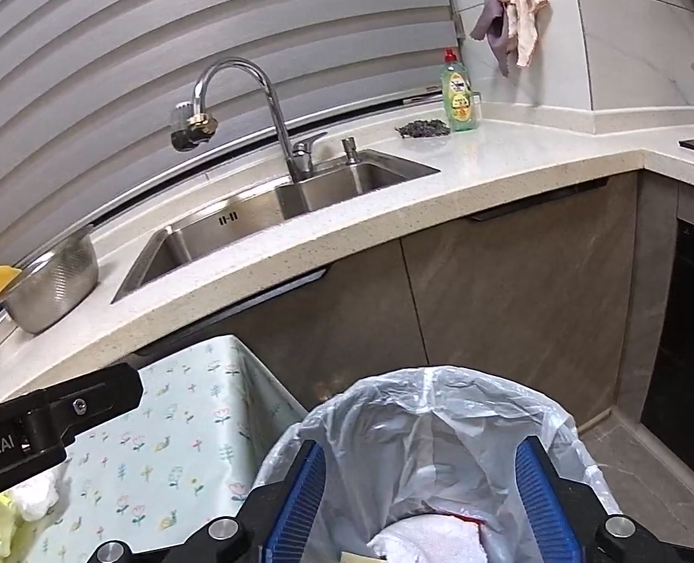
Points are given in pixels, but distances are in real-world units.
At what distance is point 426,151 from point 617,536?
83.3cm

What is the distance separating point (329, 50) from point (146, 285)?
0.772 m

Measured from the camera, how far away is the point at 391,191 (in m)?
0.601

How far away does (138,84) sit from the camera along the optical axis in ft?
2.866

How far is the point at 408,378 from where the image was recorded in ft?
1.053

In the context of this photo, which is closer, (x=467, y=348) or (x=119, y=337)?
(x=119, y=337)

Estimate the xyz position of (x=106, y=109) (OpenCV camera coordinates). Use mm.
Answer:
(-645, -469, 871)

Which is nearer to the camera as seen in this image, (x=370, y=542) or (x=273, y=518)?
(x=273, y=518)

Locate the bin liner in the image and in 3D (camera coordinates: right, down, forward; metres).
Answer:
[438,432], at (0.078, 0.130, 0.330)

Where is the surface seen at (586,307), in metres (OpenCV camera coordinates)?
(0.478, 0.040, 0.723)

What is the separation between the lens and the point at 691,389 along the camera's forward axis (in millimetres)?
625

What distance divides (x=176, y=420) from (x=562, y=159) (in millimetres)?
656

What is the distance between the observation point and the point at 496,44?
80.5 centimetres

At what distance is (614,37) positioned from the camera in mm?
629

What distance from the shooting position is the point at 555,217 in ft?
2.020

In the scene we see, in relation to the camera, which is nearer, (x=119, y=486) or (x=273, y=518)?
(x=273, y=518)

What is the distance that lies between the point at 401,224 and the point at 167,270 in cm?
56.8

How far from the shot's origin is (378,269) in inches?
22.47
